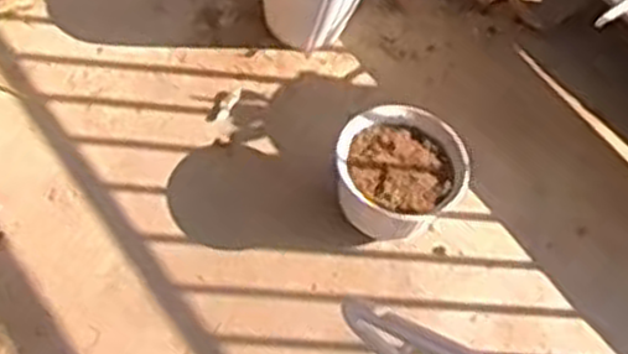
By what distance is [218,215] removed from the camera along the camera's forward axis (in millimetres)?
1905

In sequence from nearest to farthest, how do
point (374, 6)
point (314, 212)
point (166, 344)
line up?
1. point (166, 344)
2. point (314, 212)
3. point (374, 6)

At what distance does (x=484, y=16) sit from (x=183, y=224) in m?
0.88

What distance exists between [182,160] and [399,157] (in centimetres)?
45.0

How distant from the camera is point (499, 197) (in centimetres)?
201.8

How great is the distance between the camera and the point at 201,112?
201.7 cm

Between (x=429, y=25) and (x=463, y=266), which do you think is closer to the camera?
(x=463, y=266)

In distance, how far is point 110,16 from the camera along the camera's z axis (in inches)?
83.75

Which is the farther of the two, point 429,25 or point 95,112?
point 429,25

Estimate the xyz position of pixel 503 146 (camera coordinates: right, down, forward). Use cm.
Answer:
(40.3, -6.5, 209.6)

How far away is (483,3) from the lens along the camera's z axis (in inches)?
89.01

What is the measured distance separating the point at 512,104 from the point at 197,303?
0.85 meters

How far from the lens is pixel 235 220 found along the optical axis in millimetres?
1909

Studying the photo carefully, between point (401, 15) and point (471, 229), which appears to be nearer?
point (471, 229)

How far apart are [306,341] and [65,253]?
495mm

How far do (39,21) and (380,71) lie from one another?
759 millimetres

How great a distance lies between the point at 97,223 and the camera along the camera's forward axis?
6.148ft

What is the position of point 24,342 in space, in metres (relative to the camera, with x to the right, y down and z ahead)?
(-0.529, 0.302, 1.734)

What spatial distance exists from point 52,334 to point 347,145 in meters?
0.65

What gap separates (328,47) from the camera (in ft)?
6.97

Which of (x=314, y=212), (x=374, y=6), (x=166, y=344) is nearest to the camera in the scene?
(x=166, y=344)

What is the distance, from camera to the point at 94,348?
1.74 metres

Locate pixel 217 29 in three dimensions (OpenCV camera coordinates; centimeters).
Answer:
(-21.6, -33.1, 215.4)
